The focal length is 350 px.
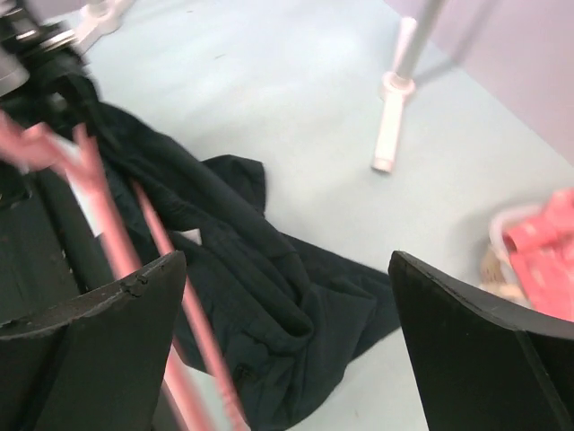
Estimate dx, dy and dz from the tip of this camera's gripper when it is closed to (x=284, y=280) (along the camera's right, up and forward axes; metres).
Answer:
(-0.006, -0.057, 0.266)

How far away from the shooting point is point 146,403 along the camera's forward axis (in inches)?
4.16

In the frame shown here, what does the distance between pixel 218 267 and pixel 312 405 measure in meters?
0.177

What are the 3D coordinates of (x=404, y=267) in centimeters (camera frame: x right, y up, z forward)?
(4.2, -1.8, 13.0)

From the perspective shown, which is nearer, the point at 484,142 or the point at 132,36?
the point at 484,142

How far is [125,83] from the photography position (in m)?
0.591

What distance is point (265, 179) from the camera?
0.526 metres

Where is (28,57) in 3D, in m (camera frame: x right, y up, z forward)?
(-0.183, 0.112, 0.242)

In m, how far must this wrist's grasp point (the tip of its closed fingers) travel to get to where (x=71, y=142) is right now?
0.260

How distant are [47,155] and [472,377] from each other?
28.1 centimetres

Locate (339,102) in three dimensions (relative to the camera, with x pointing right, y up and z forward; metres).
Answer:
(0.083, 0.197, 0.601)

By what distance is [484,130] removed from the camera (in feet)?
1.958

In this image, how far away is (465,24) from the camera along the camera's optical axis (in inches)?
24.63

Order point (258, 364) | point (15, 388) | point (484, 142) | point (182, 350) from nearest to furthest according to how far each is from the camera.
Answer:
point (15, 388)
point (258, 364)
point (182, 350)
point (484, 142)

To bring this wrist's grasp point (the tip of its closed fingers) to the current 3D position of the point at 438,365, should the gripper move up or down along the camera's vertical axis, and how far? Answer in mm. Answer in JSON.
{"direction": "down", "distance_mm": 25}

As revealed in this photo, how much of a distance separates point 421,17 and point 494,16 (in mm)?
179

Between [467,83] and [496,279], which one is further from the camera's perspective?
[467,83]

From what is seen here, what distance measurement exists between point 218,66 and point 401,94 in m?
0.323

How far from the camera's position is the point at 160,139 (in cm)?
40.9

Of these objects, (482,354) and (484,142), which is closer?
(482,354)

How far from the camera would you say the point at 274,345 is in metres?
0.364

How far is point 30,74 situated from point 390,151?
446mm

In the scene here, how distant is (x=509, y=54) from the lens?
0.585 meters

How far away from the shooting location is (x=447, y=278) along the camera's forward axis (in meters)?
0.109

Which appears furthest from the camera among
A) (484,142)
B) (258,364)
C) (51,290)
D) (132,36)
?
(132,36)

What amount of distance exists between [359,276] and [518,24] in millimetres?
478

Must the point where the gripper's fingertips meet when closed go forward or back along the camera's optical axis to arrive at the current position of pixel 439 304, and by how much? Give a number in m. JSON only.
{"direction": "back", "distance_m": 0.051}
